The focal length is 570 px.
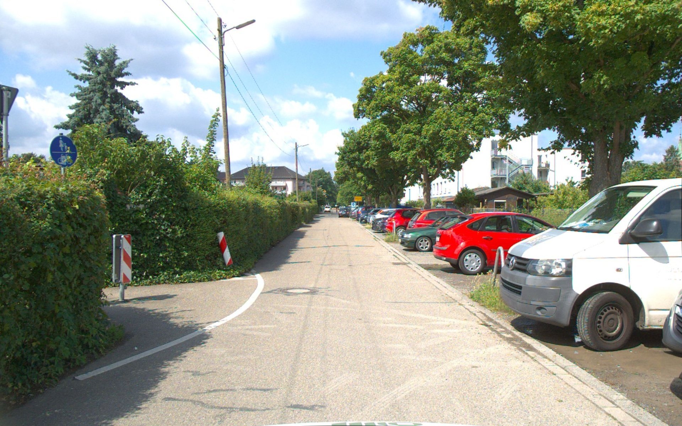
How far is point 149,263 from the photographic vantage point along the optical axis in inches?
454

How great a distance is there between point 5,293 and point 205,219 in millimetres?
8222

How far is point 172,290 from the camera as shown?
1068cm

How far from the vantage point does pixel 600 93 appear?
8360mm

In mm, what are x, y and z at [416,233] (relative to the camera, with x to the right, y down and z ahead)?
(2570, 833, 21241)

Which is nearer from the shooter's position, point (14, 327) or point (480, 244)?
point (14, 327)

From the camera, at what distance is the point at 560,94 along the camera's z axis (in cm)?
897

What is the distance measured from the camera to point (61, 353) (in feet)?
17.3

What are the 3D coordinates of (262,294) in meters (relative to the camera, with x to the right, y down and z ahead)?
(-1.51, 1.45, 10.28)

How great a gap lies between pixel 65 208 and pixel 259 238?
13.3m

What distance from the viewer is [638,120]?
8.72m

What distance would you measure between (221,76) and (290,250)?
625 cm

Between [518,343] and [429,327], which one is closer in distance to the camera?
[518,343]

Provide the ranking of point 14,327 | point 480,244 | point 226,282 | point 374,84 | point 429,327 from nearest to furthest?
point 14,327, point 429,327, point 226,282, point 480,244, point 374,84

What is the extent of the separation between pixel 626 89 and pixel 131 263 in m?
8.43

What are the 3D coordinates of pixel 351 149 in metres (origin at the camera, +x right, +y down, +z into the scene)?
(0.34, -4.09, 40.81)

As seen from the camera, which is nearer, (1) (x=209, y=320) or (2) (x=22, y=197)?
(2) (x=22, y=197)

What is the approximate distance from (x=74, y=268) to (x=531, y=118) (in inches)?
283

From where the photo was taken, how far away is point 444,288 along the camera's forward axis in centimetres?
1145

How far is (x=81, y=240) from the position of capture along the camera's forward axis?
5.56 meters

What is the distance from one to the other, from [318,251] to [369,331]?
43.7 ft

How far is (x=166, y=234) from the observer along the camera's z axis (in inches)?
467

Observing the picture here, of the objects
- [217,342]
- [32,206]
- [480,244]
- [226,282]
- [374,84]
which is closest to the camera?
[32,206]
